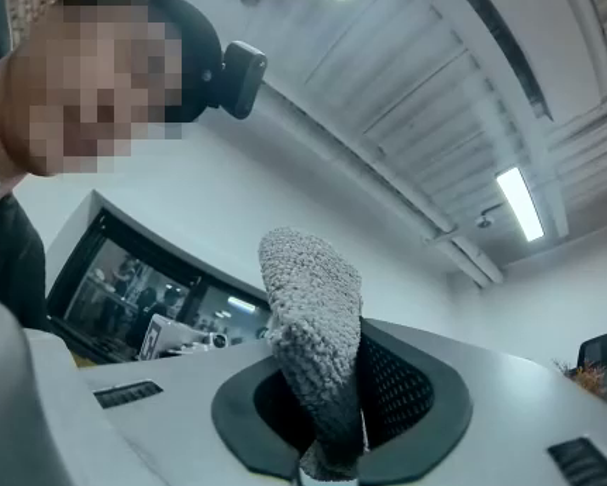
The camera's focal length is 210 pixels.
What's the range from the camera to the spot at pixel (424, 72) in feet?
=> Roughly 4.5 ft.
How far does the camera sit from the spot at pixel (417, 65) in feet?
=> Around 4.4 ft.
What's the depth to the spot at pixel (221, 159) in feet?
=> The camera is 6.8 ft from the spot at pixel (221, 159).
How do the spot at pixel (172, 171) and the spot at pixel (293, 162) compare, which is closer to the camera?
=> That's the spot at pixel (172, 171).
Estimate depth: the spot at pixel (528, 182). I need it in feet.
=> Roughly 5.6 ft.
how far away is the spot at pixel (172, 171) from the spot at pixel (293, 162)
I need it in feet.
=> My estimate is 4.3 ft.
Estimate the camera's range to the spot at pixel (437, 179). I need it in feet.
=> Looks like 7.5 ft.
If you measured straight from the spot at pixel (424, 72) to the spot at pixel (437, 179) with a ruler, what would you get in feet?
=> I get 4.5 ft.
